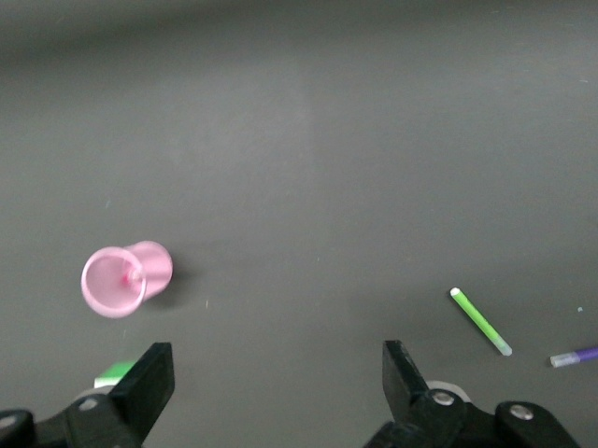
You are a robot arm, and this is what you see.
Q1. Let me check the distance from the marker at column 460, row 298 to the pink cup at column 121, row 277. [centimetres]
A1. 51.8 cm.

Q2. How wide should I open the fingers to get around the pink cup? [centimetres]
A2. 8.8 cm.

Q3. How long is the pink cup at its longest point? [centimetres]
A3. 13.1 cm.

